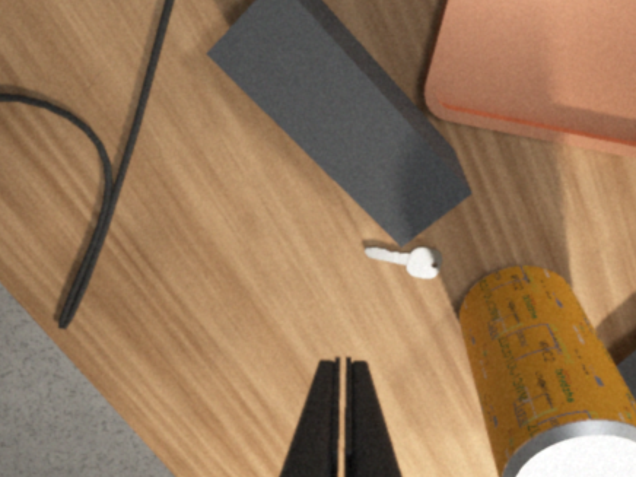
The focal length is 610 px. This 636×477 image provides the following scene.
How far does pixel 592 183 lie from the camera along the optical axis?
12.09 inches

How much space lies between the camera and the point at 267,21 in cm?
22.7

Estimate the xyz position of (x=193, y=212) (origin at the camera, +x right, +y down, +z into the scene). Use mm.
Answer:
(-66, -14, 327)

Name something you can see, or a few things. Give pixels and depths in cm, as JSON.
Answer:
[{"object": "can", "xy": [556, 404], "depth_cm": 24.0}, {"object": "key", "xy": [412, 258], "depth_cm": 33.0}, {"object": "block", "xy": [342, 108], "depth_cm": 24.1}]

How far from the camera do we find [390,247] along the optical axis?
0.33 metres

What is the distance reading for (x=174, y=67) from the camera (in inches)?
11.41

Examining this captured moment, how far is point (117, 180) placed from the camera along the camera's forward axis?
316 millimetres

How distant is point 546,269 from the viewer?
1.074 ft

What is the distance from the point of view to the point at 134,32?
0.28m

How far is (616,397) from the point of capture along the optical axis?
24.2 centimetres
